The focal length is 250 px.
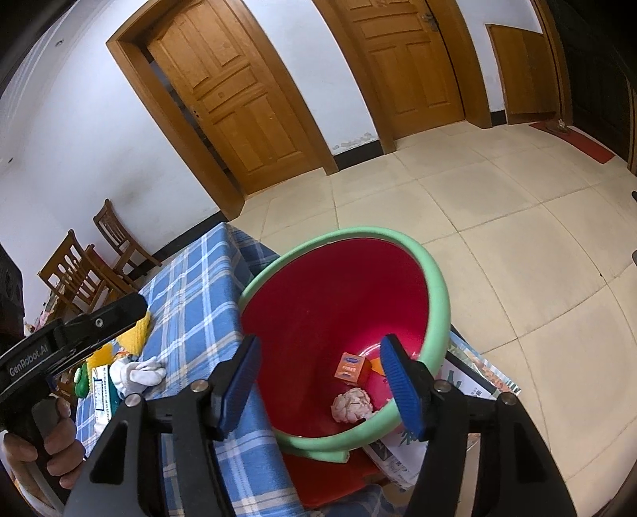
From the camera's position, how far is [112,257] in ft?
6.55

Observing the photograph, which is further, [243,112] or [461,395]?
[243,112]

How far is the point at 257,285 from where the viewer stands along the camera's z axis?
1.023 ft

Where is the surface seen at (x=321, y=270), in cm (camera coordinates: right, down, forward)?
(0.3, -0.8, 33.5)

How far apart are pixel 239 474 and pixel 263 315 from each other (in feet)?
0.72

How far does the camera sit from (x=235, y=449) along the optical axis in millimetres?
140

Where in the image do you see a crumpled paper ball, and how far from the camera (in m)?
[352,406], 0.341 m

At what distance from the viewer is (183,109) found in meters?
1.48

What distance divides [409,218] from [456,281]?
41.2 cm

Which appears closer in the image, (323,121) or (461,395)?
(461,395)

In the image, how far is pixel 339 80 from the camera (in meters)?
1.17

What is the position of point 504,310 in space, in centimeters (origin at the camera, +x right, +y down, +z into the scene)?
(57.4, 10.4, 59.4)

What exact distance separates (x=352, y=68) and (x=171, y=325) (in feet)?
5.42

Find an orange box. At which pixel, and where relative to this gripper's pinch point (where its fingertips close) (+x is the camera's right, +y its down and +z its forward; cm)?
(350, 368), offset (5.2, 11.7, 25.7)

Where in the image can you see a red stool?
(331,477)

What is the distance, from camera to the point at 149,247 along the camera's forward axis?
2036mm

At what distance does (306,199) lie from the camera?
1.57 metres

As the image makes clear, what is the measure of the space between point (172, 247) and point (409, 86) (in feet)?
8.26

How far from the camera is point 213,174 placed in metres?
1.72

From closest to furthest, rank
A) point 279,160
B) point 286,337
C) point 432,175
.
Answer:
point 286,337
point 432,175
point 279,160
